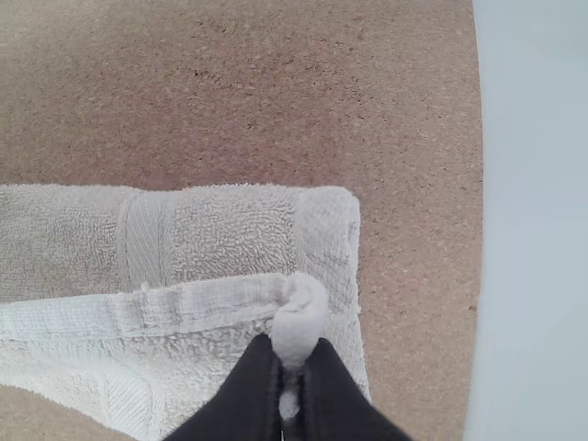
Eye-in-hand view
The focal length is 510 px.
**How far away from the viewer does the spot at pixel (335, 376) sit? Give it in millimeters.**
72 millimetres

**Which lies at the greater depth: the spot at pixel (232, 383) or the spot at pixel (525, 380)?**
The spot at pixel (525, 380)

**Please report the distance between the lens and the spot at pixel (529, 66). Give it in millimeters.**
219 millimetres

**Please report the distance between the lens and the spot at pixel (480, 100). Give it in millimeters.**
216 millimetres

**Where along the depth axis is the spot at pixel (246, 112), counting from the camera? Give it in millimeters.**
214 millimetres

**Camera distance of the spot at pixel (141, 47)? Give it in millimeters.**
214 millimetres

